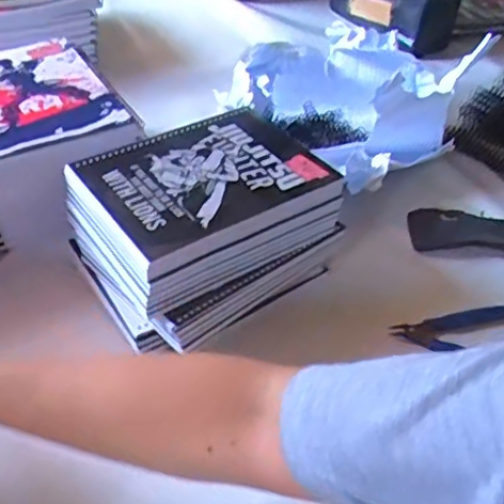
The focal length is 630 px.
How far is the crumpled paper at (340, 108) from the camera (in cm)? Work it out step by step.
Edges: (216, 96), (498, 36)
True span ≈ 34.9 cm
Span in pixels = √((498 − 216)² + (96 − 36)²) = 288 px
Distance = focal length × true span ÷ span in pixels = 630 × 34.9 ÷ 288 = 76.3 cm
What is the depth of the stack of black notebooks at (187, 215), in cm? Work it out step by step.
Edges: (82, 263), (343, 176)
True span ≈ 25.1 cm
Span in pixels = √((343 − 82)² + (263 − 176)²) = 275 px
Distance = focal length × true span ÷ span in pixels = 630 × 25.1 ÷ 275 = 57.5 cm
